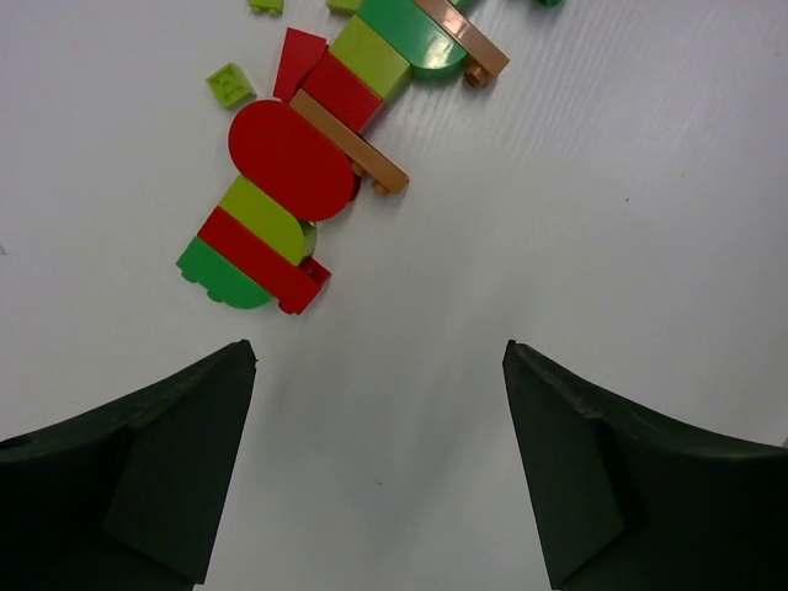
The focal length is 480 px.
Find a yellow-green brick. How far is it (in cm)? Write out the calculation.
Position in the image: (360, 48)
Edge pixels: (341, 32), (401, 85)
Apparent size = sqrt((401 - 341)**2 + (85 - 32)**2) = 80 px
True size ~ 3.4 cm
Depth = focal length * true size / apparent size = 480 * 3.4 / 80 = 20.4 cm
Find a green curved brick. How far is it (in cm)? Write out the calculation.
Position in the image: (203, 267)
Edge pixels: (184, 251), (253, 307)
Apparent size = sqrt((253 - 184)**2 + (307 - 251)**2) = 89 px
True size ~ 4.3 cm
Depth = focal length * true size / apparent size = 480 * 4.3 / 89 = 23.2 cm
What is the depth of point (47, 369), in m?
0.291
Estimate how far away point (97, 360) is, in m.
0.288
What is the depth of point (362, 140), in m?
0.220
